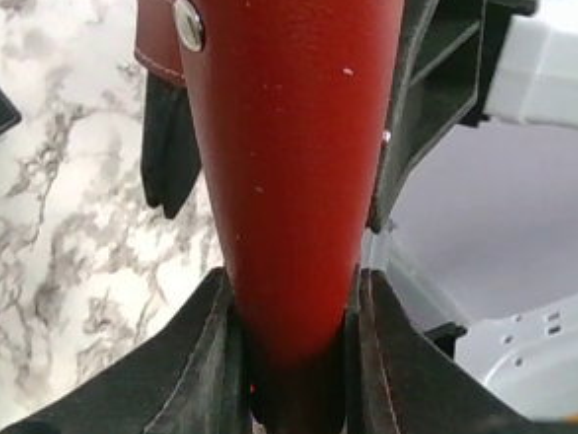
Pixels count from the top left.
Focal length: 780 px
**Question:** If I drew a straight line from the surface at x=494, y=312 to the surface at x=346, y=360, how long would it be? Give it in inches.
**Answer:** It's about 29.8 inches.

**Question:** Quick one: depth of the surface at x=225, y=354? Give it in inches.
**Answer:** Looks like 4.5 inches.

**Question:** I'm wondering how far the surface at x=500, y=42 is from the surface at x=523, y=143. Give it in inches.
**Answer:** Close to 16.9 inches.

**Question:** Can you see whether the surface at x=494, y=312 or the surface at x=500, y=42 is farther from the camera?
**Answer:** My answer is the surface at x=494, y=312.

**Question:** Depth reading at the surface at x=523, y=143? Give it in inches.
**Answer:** 27.8 inches from the camera.

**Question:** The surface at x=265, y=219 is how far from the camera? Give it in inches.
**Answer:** It's roughly 4.1 inches from the lens.

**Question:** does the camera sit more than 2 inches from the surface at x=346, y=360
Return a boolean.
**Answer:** True

